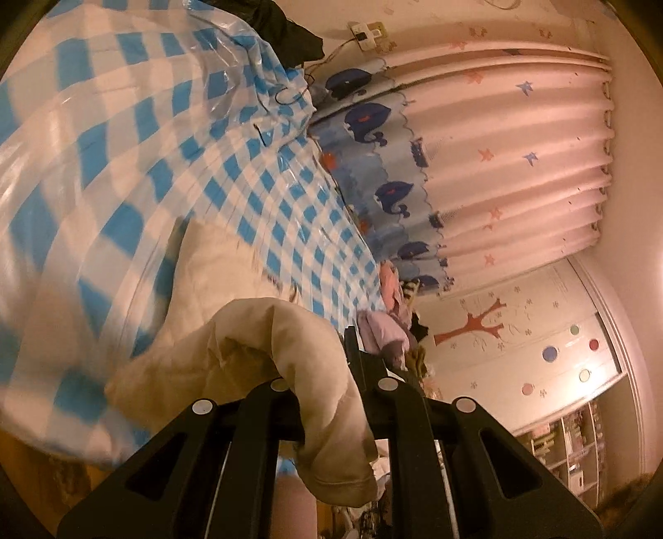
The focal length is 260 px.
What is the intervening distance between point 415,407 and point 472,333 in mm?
2167

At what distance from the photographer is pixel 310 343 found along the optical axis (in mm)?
85

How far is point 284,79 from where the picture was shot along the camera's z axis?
20.25 inches

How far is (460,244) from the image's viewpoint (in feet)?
5.098

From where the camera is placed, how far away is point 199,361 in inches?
4.73

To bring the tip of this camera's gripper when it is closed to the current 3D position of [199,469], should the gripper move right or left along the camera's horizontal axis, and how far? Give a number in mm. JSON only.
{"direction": "left", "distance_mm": 34}

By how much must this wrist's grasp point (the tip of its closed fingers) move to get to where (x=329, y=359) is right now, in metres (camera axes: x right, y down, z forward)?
(0.000, -0.005, -0.049)

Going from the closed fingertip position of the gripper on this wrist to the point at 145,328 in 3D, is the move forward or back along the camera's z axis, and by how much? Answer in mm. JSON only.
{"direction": "forward", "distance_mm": 97}

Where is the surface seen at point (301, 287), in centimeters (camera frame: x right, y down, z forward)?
(-8.2, 4.8, 71.5)

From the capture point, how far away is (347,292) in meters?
1.051

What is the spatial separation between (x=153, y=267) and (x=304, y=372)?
0.285 metres

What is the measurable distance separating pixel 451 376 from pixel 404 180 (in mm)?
1500

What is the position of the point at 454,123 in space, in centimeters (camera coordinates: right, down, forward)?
(59.8, -70.3, 97.4)

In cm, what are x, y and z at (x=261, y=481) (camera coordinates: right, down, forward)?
(-1.6, 4.9, 4.3)

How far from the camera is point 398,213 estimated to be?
4.586 feet

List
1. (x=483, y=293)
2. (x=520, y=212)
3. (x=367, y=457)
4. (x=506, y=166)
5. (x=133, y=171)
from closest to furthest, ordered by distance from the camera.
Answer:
(x=367, y=457) → (x=133, y=171) → (x=506, y=166) → (x=520, y=212) → (x=483, y=293)

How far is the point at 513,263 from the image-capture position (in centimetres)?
168.7

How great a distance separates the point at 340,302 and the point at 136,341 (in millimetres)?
779

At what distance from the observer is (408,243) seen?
150.7 cm

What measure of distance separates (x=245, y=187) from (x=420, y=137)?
2.972 ft

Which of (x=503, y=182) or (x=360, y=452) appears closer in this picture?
(x=360, y=452)

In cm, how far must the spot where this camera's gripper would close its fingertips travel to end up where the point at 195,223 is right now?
29.6

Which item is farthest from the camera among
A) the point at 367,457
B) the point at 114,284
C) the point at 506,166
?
the point at 506,166

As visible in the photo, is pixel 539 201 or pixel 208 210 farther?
pixel 539 201

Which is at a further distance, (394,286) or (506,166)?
(394,286)

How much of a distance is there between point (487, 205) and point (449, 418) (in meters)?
1.581

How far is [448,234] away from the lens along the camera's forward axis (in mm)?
1456
